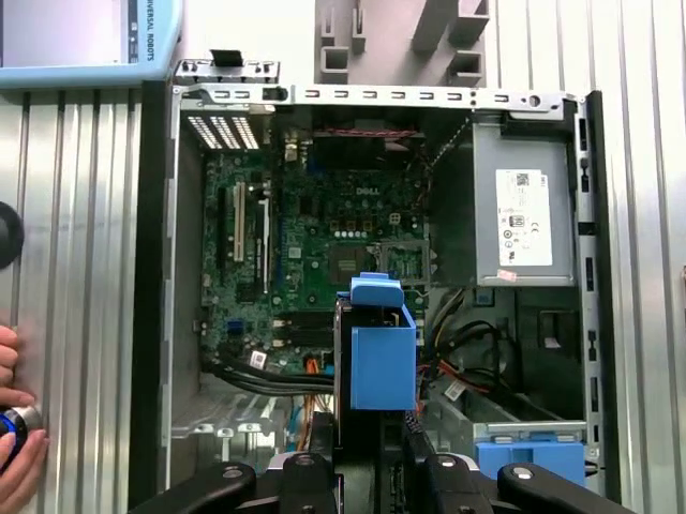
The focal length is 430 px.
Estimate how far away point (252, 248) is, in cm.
46.4
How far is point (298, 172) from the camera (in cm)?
47.6
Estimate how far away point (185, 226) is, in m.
0.403
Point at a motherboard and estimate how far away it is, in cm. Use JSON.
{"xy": [294, 222], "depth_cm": 47.2}
